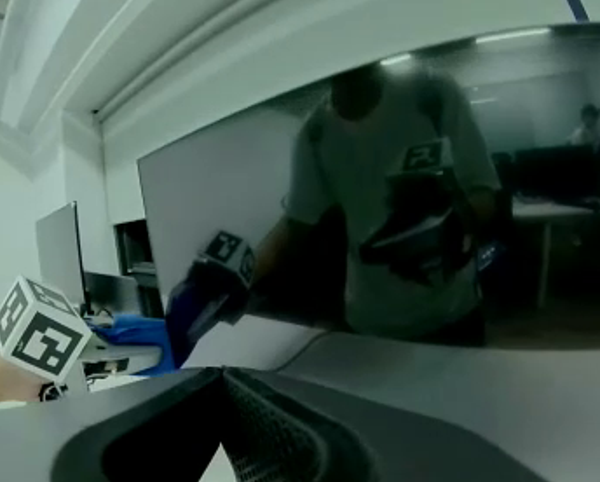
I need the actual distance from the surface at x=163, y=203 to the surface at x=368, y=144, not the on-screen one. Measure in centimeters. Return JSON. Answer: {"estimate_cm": 23.3}
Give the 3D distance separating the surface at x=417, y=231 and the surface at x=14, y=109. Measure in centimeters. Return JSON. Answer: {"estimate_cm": 227.8}
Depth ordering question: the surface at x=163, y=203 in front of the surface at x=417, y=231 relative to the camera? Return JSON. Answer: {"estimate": false}
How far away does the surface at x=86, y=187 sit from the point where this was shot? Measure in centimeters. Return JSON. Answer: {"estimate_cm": 103.0}
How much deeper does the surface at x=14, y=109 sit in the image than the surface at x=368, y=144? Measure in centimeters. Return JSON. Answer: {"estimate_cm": 81.1}
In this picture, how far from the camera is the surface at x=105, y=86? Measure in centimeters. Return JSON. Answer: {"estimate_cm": 86.8}
